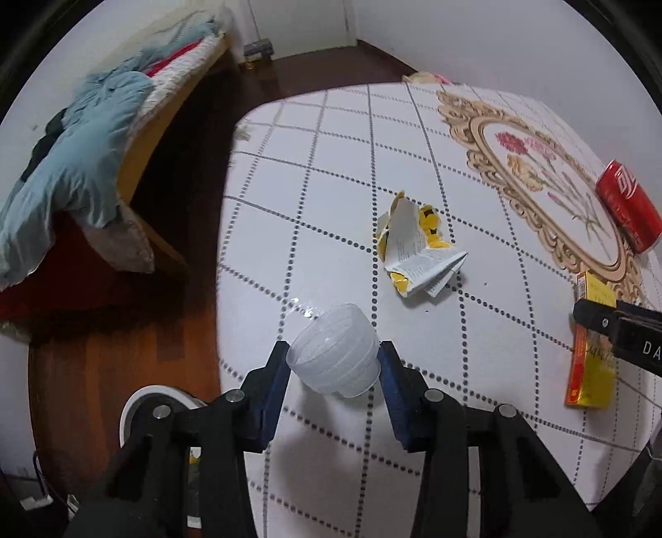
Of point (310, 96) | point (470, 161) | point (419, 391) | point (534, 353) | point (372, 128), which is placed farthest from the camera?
point (310, 96)

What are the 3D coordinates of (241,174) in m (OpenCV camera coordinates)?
(-0.089, -0.104, 0.220)

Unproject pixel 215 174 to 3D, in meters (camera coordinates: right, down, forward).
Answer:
(-0.478, -0.433, 0.883)

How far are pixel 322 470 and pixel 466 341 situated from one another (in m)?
0.115

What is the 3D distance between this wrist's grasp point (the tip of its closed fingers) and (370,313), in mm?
35

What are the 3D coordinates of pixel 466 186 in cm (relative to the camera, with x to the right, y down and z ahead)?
(11.4, -8.1, 18.6)

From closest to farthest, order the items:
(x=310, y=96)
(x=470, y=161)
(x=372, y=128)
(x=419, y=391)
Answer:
1. (x=419, y=391)
2. (x=470, y=161)
3. (x=372, y=128)
4. (x=310, y=96)

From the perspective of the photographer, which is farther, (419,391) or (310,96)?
(310,96)

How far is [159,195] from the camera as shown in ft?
2.924

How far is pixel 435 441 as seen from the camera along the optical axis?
2.12 inches

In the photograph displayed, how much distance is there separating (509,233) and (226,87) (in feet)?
6.849

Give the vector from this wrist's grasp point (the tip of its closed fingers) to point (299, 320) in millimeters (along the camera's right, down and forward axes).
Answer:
(-21, -10, 24)

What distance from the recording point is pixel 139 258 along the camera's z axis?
465 mm

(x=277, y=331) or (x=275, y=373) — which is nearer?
(x=275, y=373)

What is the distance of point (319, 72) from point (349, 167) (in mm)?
1693

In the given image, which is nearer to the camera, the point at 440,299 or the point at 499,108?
the point at 440,299

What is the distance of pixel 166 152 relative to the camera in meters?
1.052

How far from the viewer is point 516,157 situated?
7.87 inches

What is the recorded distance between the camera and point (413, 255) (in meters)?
0.159

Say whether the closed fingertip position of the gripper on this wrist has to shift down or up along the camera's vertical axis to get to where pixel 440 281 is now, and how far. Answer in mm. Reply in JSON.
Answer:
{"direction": "up", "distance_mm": 35}

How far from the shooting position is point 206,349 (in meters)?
0.596

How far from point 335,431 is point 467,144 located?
280mm

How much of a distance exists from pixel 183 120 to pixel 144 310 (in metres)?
1.333

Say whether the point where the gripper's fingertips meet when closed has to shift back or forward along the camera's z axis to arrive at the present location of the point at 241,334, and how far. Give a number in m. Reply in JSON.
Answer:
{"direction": "forward", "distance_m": 0.024}

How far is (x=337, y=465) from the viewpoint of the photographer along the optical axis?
4.56 inches

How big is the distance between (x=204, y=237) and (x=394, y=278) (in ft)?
2.523

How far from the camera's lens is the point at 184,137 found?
1092 millimetres
